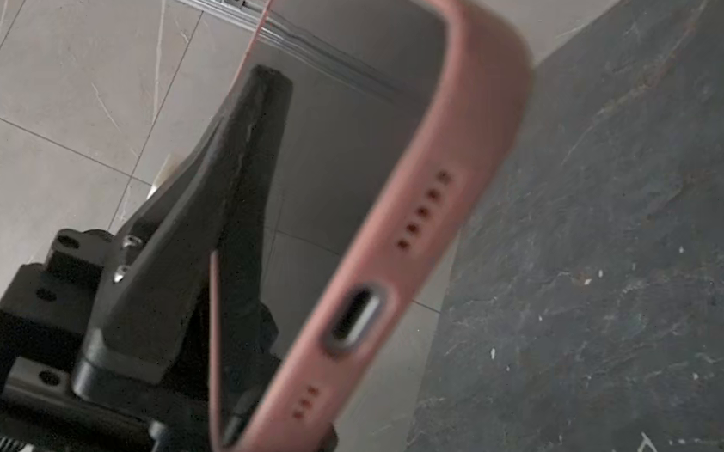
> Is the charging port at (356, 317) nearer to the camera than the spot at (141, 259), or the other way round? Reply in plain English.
That would be the charging port at (356, 317).
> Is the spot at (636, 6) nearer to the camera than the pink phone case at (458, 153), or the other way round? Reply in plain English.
That would be the pink phone case at (458, 153).
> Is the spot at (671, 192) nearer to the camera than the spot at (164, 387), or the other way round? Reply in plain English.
That would be the spot at (164, 387).
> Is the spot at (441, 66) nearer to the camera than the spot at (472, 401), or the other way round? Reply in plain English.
That would be the spot at (441, 66).
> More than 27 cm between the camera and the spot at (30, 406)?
no
